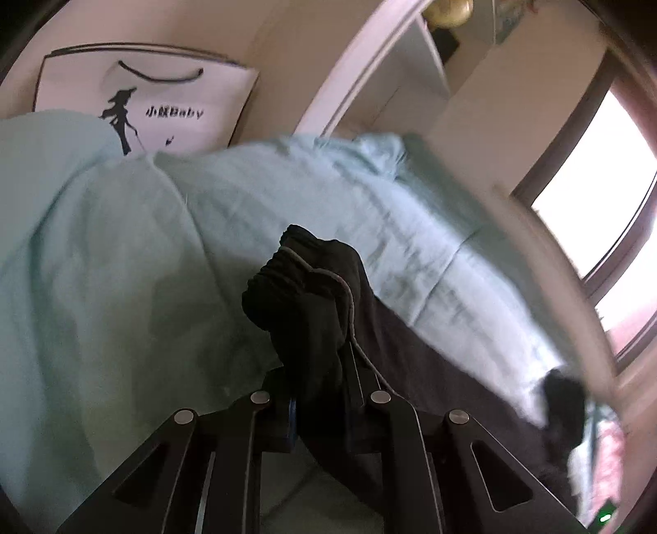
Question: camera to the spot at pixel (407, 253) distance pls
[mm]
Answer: 487mm or so.

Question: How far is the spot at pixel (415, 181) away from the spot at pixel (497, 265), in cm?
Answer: About 46.0cm apart.

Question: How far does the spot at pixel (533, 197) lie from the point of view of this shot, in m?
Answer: The depth is 0.785m.

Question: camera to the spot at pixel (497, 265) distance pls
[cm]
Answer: It's roughly 81.7cm from the lens.

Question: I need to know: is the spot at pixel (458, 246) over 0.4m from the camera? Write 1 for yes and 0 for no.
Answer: 1

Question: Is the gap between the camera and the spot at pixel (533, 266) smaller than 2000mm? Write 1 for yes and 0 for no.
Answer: 1

